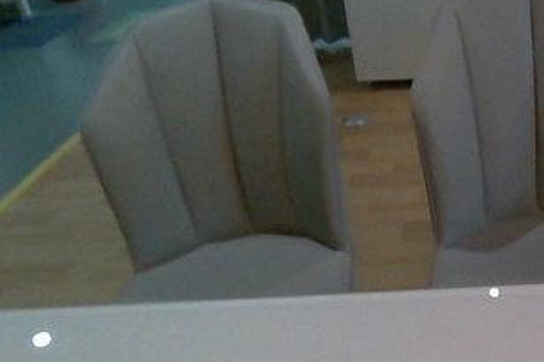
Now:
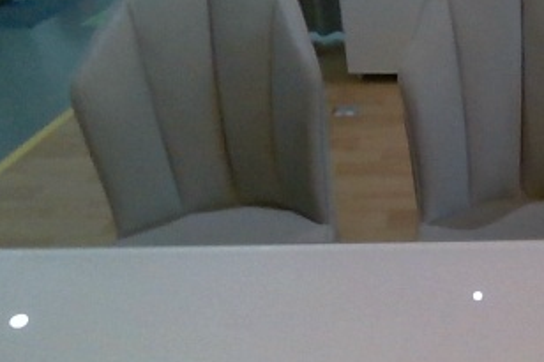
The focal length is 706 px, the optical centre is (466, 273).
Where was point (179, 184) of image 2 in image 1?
[193, 216]
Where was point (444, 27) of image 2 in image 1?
[454, 50]
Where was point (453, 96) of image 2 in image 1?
[466, 119]
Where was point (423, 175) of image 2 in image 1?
[438, 199]
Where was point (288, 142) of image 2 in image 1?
[301, 171]
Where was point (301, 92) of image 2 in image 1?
[312, 121]
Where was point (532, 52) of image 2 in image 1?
out of view
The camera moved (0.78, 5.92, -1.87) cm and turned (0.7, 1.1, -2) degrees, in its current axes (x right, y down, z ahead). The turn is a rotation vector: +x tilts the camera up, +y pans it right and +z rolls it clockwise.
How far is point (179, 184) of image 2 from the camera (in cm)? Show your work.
Same point in image 1: (193, 216)
Lens distortion: small
Corrected for the turn = (193, 216) rotated by (-0.7, -1.1, 2) degrees = (180, 214)
Disparity in y = 214 − 184 = 30 px
Pixels from centre = 214 − 273 = -59 px
Depth = (focal length × move down − pixels from centre × move ahead) ÷ disparity = (706 × 5.92 − (-59) × (-1.87)) ÷ 30 = (4179.52 − 110.33) ÷ 30 = 4069.19 ÷ 30 = 135.6 cm
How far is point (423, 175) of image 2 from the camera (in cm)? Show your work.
Same point in image 1: (438, 199)
Lens distortion: small
Corrected for the turn = (438, 199) rotated by (-0.7, -1.1, 2) degrees = (427, 206)
Disparity in y = 206 − 175 = 31 px
Pixels from centre = 206 − 273 = -67 px
Depth = (focal length × move down − pixels from centre × move ahead) ÷ disparity = (706 × 5.92 − (-67) × (-1.87)) ÷ 31 = (4179.52 − 125.29) ÷ 31 = 4054.23 ÷ 31 = 130.8 cm
